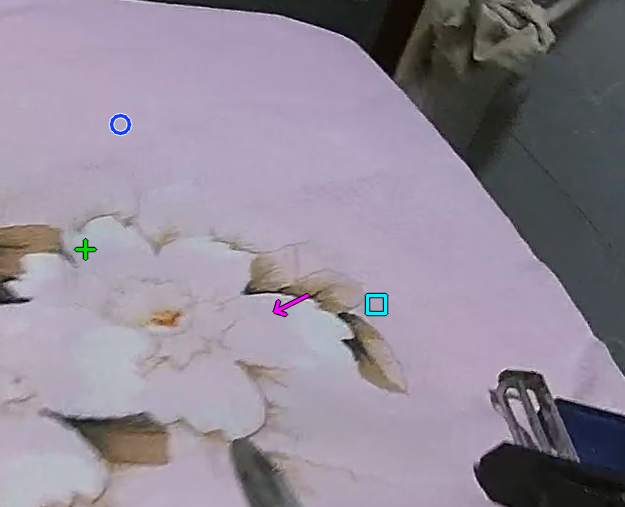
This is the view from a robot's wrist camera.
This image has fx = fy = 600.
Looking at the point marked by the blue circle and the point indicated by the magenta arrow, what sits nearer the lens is the point indicated by the magenta arrow.
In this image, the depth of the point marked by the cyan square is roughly 213 mm.
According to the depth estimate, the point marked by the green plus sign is 186 mm from the camera.
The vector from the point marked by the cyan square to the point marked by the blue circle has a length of 136 mm.
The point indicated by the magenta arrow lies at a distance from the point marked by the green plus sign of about 66 mm.
